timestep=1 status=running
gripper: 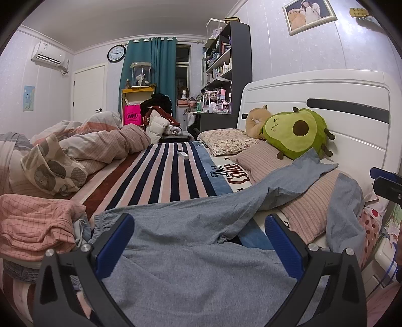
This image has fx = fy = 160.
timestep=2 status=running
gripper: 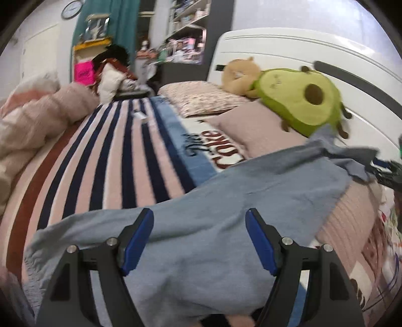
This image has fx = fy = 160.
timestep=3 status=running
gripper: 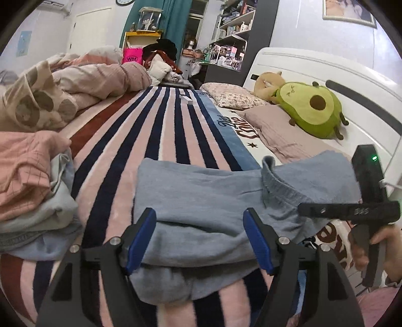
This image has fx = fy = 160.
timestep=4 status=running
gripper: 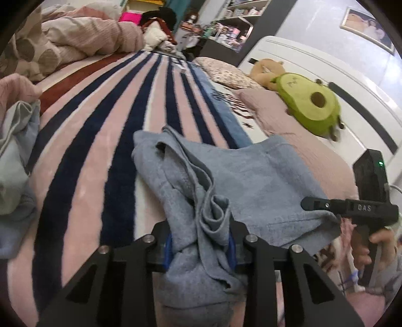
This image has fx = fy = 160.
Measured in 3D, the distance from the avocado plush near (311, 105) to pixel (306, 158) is 36.5 centimeters.
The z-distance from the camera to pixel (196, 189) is 11.2 centimeters.
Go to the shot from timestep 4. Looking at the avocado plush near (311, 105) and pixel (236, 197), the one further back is the avocado plush near (311, 105).
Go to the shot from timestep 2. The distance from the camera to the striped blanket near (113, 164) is 36.1 centimeters.
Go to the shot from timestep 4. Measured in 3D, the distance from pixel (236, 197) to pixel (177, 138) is 8.8 centimeters.
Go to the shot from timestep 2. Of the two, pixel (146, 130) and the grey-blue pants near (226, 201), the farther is pixel (146, 130).
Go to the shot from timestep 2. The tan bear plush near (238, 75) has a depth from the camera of 77.0 centimeters.
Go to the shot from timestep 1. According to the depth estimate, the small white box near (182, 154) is 97.7 centimeters from the camera.
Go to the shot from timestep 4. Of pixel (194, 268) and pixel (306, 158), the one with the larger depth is pixel (306, 158).
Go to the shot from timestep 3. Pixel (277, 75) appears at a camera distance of 86.2 centimeters.
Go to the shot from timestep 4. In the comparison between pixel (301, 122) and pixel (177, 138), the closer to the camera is pixel (177, 138).
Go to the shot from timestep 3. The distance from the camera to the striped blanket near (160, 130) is 46.0 centimeters.
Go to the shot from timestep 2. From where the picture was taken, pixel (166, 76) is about 106.0 centimeters away.
